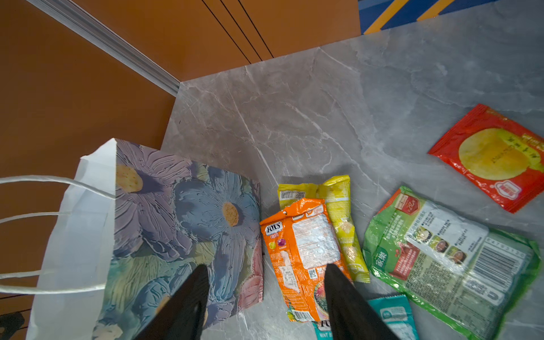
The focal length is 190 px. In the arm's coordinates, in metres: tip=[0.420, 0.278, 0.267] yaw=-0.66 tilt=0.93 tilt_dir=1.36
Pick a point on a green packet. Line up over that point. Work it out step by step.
Green packet: pixel (447, 259)
Going straight down, the gripper lands at: (343, 253)
Error right in the picture ≈ 0.115 m
Error up in the picture ≈ -0.005 m
Picture right, in the arm's axes = (cos(yaw), sin(yaw)) = (cos(-0.66), sin(-0.66)) = (0.790, -0.613)
Picture up, in the arm's axes = (-sin(yaw), cos(yaw)) = (0.613, 0.790)
Move = error right * picture right + error up * picture up = 0.115 * (0.790, -0.613) + (-0.005) * (0.613, 0.790) = (0.088, -0.074) m
New position = tip + move = (0.420, 0.278) + (0.088, -0.074) = (0.508, 0.204) m
Distance to move = sqrt(0.088^2 + (-0.074)^2) = 0.115 m
Lined up before the move (within 0.02 m)? 0.115 >= 0.02, so no
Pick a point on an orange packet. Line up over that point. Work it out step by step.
Orange packet: pixel (303, 259)
Going straight down, the gripper lands at: (343, 253)
Error right in the picture ≈ -0.057 m
Error up in the picture ≈ -0.010 m
Picture right, in the arm's axes = (cos(yaw), sin(yaw)) = (cos(-0.66), sin(-0.66)) = (0.790, -0.613)
Picture up, in the arm's axes = (-sin(yaw), cos(yaw)) = (0.613, 0.790)
Move = error right * picture right + error up * picture up = -0.057 * (0.790, -0.613) + (-0.010) * (0.613, 0.790) = (-0.051, 0.027) m
New position = tip + move = (0.420, 0.278) + (-0.051, 0.027) = (0.369, 0.305) m
Distance to move = sqrt((-0.051)^2 + 0.027^2) = 0.058 m
Lined up before the move (within 0.02 m)? 0.058 >= 0.02, so no
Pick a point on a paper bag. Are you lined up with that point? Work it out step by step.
Paper bag: pixel (182, 223)
Going straight down, the gripper lands at: (343, 253)
Error right in the picture ≈ -0.142 m
Error up in the picture ≈ 0.030 m
Picture right, in the arm's axes = (cos(yaw), sin(yaw)) = (cos(-0.66), sin(-0.66)) = (0.790, -0.613)
Picture up, in the arm's axes = (-sin(yaw), cos(yaw)) = (0.613, 0.790)
Move = error right * picture right + error up * picture up = -0.142 * (0.790, -0.613) + 0.030 * (0.613, 0.790) = (-0.094, 0.111) m
New position = tip + move = (0.420, 0.278) + (-0.094, 0.111) = (0.326, 0.389) m
Distance to move = sqrt((-0.094)^2 + 0.111^2) = 0.145 m
Lined up (within 0.02 m)? 0.145 >= 0.02, so no
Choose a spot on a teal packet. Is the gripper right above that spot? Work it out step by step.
Teal packet: pixel (394, 318)
Going straight down, the gripper lands at: (343, 253)
Error right in the picture ≈ 0.048 m
Error up in the picture ≈ -0.069 m
Picture right, in the arm's axes = (cos(yaw), sin(yaw)) = (cos(-0.66), sin(-0.66)) = (0.790, -0.613)
Picture up, in the arm's axes = (-sin(yaw), cos(yaw)) = (0.613, 0.790)
Move = error right * picture right + error up * picture up = 0.048 * (0.790, -0.613) + (-0.069) * (0.613, 0.790) = (-0.004, -0.084) m
New position = tip + move = (0.420, 0.278) + (-0.004, -0.084) = (0.416, 0.194) m
Distance to move = sqrt((-0.004)^2 + (-0.084)^2) = 0.084 m
Lined up (within 0.02 m)? 0.084 >= 0.02, so no
